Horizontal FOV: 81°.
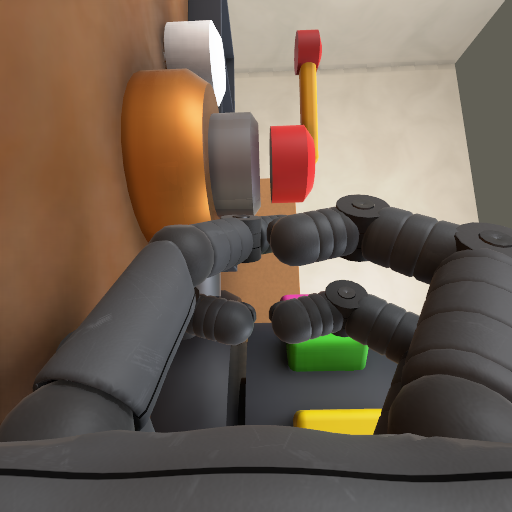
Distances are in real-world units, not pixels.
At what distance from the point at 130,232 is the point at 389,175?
2.594m

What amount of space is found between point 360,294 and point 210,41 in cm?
21.4

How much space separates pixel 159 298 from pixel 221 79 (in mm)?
230

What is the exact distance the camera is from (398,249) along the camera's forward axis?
8.1cm

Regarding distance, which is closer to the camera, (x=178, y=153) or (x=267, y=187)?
(x=178, y=153)

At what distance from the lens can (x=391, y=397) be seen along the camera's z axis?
0.274 ft

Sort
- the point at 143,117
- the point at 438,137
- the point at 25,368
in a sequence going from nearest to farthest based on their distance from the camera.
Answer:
the point at 25,368
the point at 143,117
the point at 438,137

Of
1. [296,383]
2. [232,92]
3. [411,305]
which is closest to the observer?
[296,383]

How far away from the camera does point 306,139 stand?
184mm

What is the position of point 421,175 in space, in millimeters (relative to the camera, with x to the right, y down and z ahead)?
(1335, -649, 2389)

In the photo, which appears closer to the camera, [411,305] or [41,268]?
[41,268]

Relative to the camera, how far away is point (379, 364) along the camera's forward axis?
0.764 feet

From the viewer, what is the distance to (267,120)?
2.502 m

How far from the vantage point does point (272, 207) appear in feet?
1.659

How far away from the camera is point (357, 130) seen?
2.466 m

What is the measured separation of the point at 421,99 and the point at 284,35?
1.257m

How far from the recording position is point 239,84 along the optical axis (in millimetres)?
2564

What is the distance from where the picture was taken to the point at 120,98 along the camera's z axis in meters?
0.151

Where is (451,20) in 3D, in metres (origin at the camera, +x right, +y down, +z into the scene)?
(1.417, -1.707, 2.148)

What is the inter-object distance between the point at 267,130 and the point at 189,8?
232.5cm

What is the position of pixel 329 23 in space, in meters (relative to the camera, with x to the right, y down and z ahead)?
(0.533, -1.685, 2.147)

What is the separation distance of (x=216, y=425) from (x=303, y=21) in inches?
105.01

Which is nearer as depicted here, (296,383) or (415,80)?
(296,383)
